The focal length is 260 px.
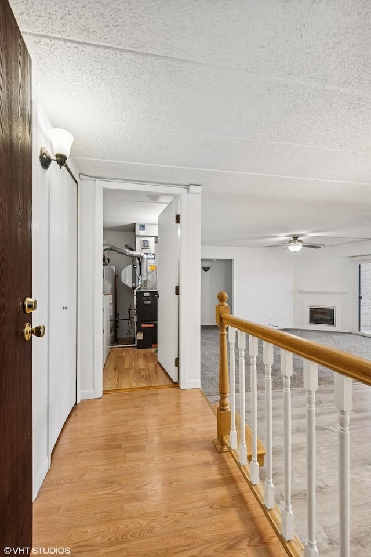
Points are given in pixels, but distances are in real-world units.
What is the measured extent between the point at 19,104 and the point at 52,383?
4.88 ft

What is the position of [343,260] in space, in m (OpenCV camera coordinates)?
(4.18, -0.47, 6.75)

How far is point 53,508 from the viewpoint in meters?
1.25

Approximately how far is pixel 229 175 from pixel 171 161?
2.02ft

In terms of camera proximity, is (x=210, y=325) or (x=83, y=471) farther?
(x=210, y=325)

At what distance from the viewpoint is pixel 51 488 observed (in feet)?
4.50

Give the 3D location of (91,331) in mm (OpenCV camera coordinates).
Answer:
(-909, 506, 2465)

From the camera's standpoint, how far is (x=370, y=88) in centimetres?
128

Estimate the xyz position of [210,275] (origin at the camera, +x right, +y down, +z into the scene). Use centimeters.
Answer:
(76, -8, 768)

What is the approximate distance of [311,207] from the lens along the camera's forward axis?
3.56 m

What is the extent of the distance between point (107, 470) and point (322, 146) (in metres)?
2.60

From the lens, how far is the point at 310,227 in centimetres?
493

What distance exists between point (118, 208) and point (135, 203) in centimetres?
37

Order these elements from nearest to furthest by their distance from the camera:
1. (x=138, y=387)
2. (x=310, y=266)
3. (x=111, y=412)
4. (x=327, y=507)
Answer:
(x=327, y=507), (x=111, y=412), (x=138, y=387), (x=310, y=266)

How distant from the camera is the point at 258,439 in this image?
187 cm

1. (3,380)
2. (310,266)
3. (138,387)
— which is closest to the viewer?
(3,380)

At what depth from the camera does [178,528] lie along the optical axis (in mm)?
1147

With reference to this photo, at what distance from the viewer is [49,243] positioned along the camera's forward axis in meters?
1.54

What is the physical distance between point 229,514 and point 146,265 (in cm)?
383

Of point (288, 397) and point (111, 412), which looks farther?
point (111, 412)

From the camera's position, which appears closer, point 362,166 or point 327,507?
point 327,507

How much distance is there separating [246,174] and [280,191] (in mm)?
714

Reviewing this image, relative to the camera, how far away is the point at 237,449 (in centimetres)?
159
